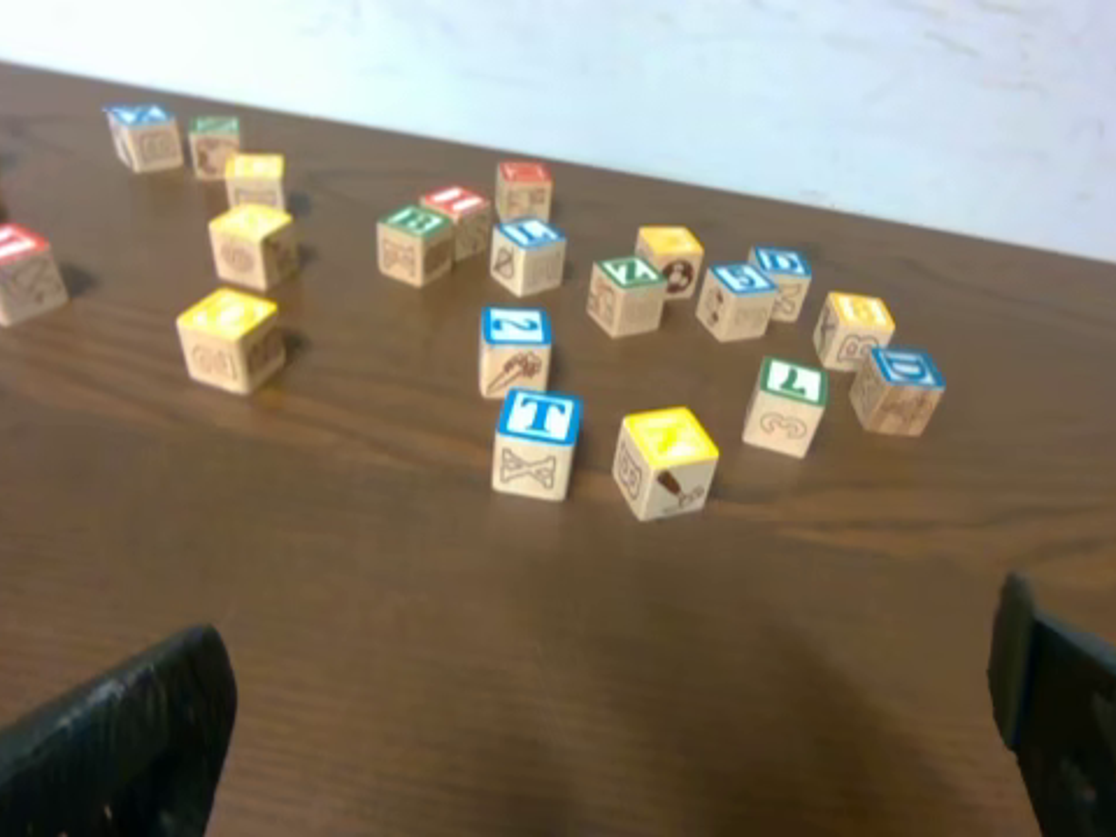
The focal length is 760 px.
Q: The yellow cube at 666,461: how wide?
A: ~1.6 inches
Q: How far away does the yellow cube at 666,461 sit from the point where this was shot?
A: ~11.0 inches
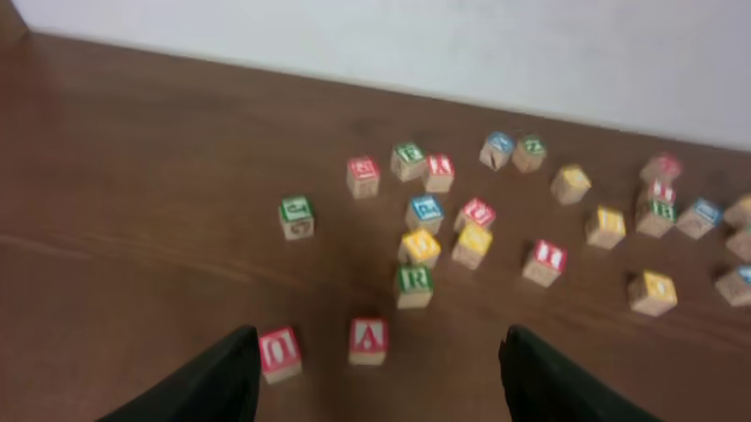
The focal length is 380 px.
Q: The cube at 366,340: how wide?
A: ~1.3 inches
Q: How far away does the cube at 366,340 sit from the point where this was shot?
A: ~12.5 inches
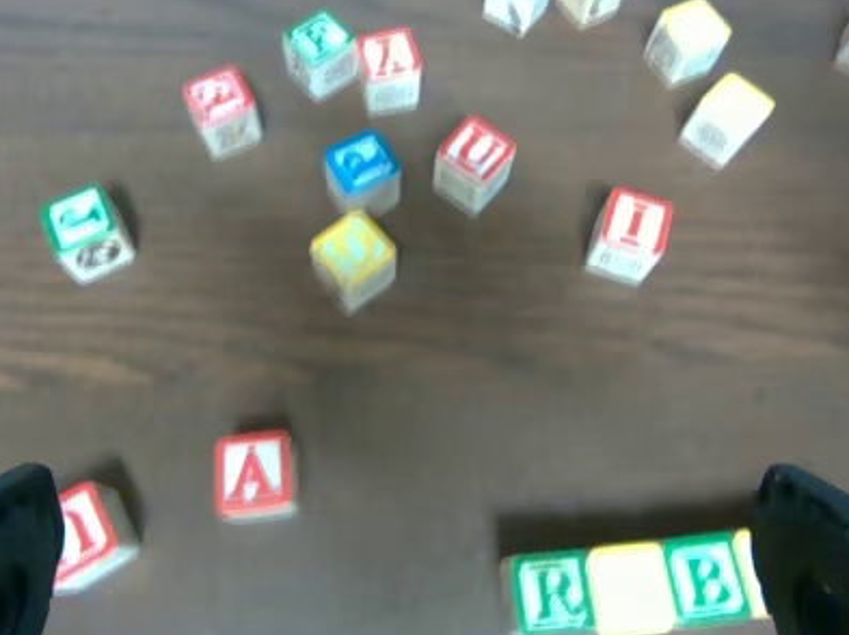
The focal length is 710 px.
Q: How far away does the cube at 253,478 sit from the point where this was shot?
A: ~11.2 inches
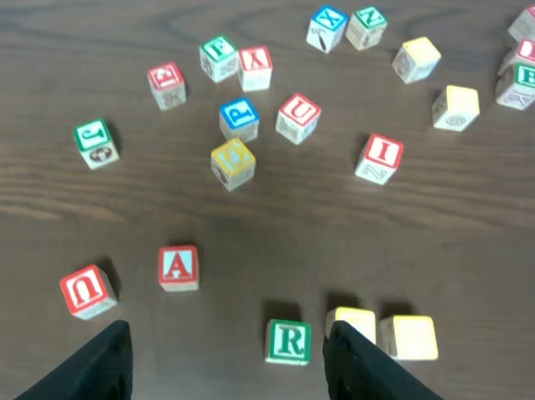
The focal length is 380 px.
Q: How far away does the cube at 178,267 sit from the point where this was shot?
A: ~11.7 inches
